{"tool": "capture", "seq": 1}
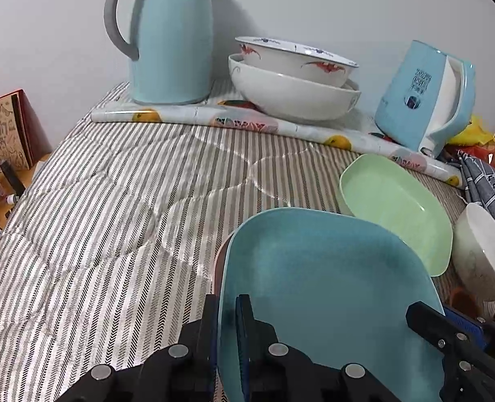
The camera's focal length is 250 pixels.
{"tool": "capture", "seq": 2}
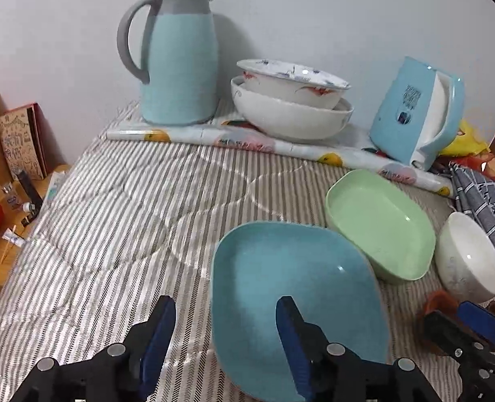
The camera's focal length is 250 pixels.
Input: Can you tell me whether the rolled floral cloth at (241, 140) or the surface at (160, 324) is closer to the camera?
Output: the surface at (160, 324)
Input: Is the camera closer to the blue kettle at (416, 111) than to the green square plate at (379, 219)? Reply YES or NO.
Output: NO
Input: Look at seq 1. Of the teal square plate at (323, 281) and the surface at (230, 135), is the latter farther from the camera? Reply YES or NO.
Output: YES
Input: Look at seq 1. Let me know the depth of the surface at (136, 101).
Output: 32.6 cm
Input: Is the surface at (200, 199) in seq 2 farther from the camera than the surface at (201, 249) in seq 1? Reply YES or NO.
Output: YES
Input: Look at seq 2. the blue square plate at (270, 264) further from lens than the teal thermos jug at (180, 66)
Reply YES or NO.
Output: NO
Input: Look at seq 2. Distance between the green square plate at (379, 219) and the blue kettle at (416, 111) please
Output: 22.1 cm
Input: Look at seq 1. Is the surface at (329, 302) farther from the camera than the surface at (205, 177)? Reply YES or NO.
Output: NO
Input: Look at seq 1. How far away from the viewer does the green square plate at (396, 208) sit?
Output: 25.9 cm
